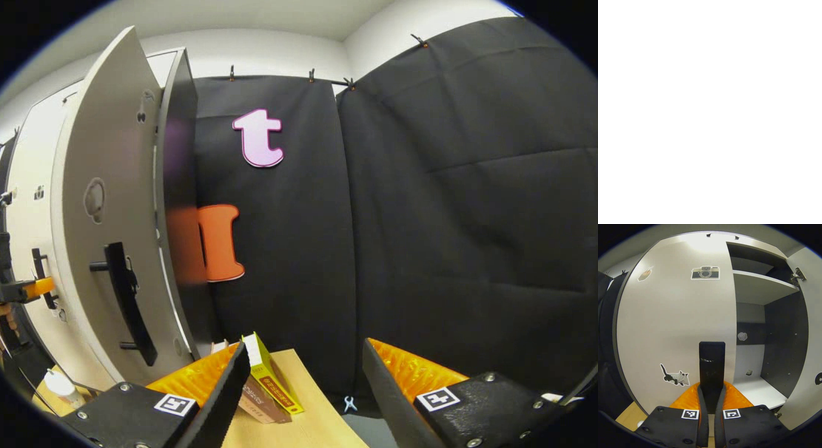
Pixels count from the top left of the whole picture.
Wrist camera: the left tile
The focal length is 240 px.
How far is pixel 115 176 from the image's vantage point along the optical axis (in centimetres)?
9.1

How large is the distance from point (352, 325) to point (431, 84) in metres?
0.48

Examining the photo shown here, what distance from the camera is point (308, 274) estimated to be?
0.38 m

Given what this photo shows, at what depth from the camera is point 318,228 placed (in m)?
0.39

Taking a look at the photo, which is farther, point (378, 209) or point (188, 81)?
point (378, 209)

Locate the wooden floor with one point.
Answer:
(300, 445)

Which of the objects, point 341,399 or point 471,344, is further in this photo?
point 341,399

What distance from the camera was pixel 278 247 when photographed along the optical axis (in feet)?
1.20

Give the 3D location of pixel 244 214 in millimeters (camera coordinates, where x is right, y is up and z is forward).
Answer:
(-83, 16, 351)

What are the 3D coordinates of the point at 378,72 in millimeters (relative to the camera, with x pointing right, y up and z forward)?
(142, 316, 327)

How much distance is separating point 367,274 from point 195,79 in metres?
0.51

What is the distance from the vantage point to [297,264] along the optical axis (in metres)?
0.37

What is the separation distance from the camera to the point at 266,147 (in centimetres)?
36.1

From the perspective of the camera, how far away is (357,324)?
1.320 ft

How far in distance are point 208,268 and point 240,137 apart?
0.777 feet

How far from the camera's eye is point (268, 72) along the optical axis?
410mm

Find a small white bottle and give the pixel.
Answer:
(59, 386)

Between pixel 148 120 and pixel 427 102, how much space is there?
331 millimetres
